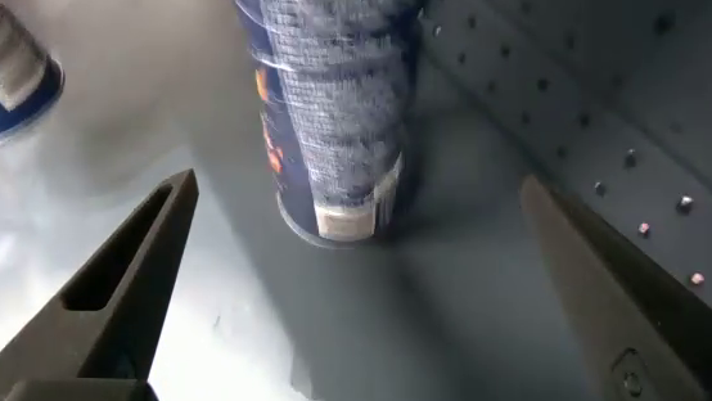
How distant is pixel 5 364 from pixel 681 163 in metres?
0.214

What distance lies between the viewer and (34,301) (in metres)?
0.203

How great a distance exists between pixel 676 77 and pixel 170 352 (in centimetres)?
23.6

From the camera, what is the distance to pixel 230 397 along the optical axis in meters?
0.184

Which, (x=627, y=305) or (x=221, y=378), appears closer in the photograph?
(x=627, y=305)

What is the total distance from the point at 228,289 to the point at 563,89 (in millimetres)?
186

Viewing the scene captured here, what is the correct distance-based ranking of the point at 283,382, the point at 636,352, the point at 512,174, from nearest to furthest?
the point at 636,352
the point at 283,382
the point at 512,174

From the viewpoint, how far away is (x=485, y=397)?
186 millimetres

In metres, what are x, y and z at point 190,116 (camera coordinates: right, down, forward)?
(-0.105, -0.054, 0.260)

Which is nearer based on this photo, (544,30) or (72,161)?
(544,30)

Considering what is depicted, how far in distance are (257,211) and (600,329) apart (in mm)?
176

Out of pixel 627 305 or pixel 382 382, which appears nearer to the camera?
pixel 627 305

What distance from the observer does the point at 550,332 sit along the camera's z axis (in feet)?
0.655

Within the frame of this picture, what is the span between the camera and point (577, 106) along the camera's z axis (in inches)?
7.63

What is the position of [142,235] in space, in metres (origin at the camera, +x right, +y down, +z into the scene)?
(-0.048, 0.008, 0.091)

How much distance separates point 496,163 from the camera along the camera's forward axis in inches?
9.47

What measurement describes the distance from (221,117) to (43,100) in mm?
104

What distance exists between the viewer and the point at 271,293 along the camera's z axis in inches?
8.15

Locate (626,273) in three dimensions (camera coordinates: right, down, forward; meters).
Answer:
(0.052, 0.014, 0.084)

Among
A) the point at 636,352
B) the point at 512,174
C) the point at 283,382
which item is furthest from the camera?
the point at 512,174

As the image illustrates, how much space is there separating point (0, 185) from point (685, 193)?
34.8cm

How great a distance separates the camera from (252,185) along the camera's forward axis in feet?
0.775

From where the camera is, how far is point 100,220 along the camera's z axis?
8.85 inches
